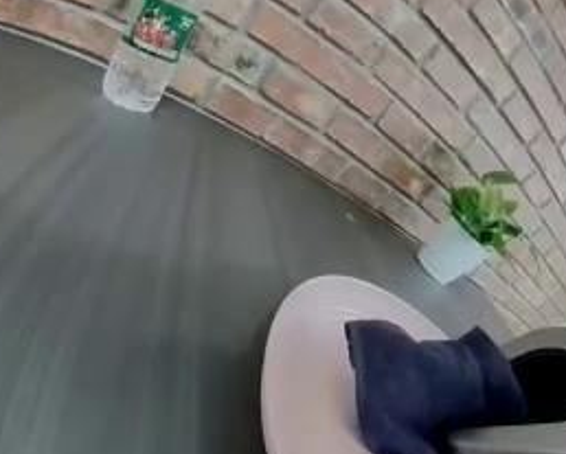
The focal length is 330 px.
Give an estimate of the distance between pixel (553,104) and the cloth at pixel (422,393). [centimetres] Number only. 69.2
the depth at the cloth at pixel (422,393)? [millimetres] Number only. 156
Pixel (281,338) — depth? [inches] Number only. 5.8
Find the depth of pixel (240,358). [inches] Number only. 6.5
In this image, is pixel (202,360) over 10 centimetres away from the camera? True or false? True.
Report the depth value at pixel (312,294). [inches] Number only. 7.7
